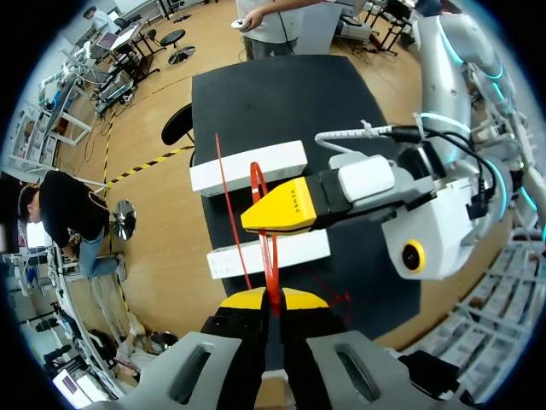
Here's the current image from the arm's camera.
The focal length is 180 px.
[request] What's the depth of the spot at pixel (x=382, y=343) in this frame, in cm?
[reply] 118.3 cm.
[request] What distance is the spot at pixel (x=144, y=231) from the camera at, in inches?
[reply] 49.2 in.
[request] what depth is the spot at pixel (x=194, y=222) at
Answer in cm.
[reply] 126.9 cm.
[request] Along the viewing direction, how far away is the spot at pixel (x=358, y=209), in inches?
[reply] 4.1 in.
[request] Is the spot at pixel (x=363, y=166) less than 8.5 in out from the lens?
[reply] Yes.
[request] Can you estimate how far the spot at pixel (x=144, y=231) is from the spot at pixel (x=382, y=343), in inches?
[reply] 96.6 in.
